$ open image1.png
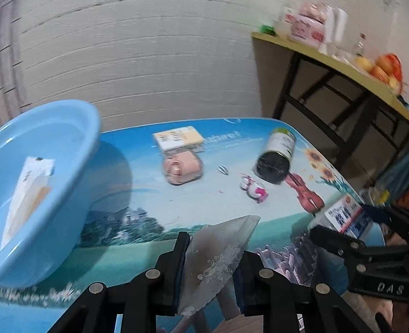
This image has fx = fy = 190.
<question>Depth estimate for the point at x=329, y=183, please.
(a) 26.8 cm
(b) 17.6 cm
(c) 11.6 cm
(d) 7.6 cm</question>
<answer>(a) 26.8 cm</answer>
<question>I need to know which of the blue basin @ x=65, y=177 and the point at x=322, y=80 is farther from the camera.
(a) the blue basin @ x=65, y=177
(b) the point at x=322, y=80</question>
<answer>(b) the point at x=322, y=80</answer>
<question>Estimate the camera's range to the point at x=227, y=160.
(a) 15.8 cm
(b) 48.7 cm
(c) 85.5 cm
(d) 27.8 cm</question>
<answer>(d) 27.8 cm</answer>
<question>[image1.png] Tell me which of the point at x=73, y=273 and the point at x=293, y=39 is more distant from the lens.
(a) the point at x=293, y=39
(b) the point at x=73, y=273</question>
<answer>(a) the point at x=293, y=39</answer>
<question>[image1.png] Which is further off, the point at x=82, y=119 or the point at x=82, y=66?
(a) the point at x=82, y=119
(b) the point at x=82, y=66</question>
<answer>(b) the point at x=82, y=66</answer>
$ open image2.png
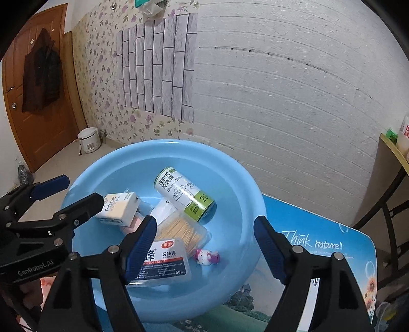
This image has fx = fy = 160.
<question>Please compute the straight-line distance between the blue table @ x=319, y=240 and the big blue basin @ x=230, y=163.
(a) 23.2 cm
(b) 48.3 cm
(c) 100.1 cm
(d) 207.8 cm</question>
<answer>(a) 23.2 cm</answer>
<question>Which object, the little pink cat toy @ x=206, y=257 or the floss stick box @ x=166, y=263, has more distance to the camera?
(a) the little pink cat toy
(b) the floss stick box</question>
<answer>(a) the little pink cat toy</answer>
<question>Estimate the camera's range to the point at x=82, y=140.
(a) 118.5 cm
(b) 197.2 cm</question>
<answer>(a) 118.5 cm</answer>
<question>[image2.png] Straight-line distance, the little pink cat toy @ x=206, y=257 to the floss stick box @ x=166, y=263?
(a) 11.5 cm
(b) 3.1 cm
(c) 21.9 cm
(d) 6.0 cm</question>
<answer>(d) 6.0 cm</answer>
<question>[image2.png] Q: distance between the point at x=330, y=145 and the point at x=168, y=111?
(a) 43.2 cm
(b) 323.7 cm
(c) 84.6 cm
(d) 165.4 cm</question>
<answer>(c) 84.6 cm</answer>
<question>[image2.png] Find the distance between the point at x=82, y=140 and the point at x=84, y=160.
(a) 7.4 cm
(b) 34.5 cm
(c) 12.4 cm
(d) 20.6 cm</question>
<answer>(d) 20.6 cm</answer>
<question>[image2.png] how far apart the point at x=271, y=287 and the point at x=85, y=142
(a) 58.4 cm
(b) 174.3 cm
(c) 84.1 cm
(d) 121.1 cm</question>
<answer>(b) 174.3 cm</answer>
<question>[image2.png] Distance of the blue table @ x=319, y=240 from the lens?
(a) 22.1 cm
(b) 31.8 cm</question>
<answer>(a) 22.1 cm</answer>
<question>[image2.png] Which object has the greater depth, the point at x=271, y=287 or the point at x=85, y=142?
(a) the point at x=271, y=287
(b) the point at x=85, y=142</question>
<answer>(b) the point at x=85, y=142</answer>
